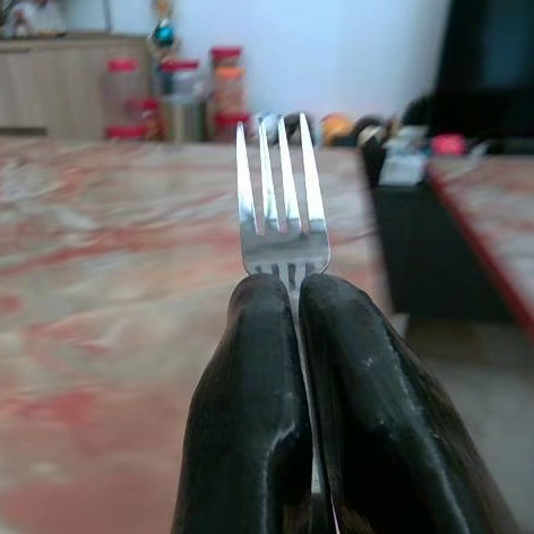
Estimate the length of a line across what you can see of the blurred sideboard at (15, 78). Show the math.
Real size ≈ 18.5 cm
Edge pixels: (15, 40), (15, 130)
Size in the image = 130 - 40 = 90 px
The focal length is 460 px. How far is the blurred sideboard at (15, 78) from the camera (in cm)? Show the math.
Depth = focal length * real size / size in the image = 460 * 18.5 / 90 = 94.6 cm
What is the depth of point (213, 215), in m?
0.479
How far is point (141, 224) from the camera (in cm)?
46.2
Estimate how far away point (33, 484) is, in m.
0.195
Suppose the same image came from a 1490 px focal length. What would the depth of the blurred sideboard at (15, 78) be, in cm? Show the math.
Depth = focal length * real size / size in the image = 1490 * 18.5 / 90 = 306.3 cm
